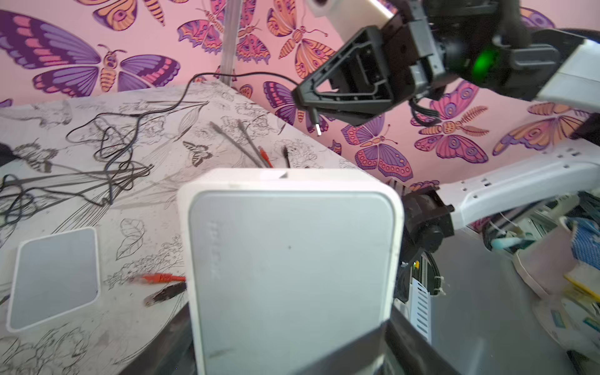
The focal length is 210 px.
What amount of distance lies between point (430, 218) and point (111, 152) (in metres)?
0.60

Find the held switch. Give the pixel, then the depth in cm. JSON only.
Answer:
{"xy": [292, 269], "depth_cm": 6.8}

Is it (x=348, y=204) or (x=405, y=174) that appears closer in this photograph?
(x=348, y=204)

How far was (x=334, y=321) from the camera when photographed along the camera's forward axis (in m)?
0.07

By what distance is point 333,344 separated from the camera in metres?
0.07

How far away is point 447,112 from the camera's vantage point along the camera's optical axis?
1.827 feet

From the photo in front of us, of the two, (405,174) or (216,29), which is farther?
(216,29)

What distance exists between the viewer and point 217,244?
0.07 meters

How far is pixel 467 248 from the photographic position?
1.830 feet

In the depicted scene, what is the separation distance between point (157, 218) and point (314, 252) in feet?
1.19

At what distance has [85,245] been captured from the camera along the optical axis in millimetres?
269

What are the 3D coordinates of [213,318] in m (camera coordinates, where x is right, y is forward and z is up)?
(-0.025, 0.071, -0.042)

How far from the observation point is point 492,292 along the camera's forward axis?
47.2cm

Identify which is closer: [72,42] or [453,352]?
[453,352]

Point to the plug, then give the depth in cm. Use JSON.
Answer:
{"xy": [316, 125], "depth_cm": 18.0}

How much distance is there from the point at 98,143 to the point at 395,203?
54.7 centimetres

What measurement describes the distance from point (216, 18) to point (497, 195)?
867 millimetres

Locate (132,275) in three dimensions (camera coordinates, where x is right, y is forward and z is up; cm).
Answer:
(-20.8, 28.2, -11.6)

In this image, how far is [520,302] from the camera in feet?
1.57
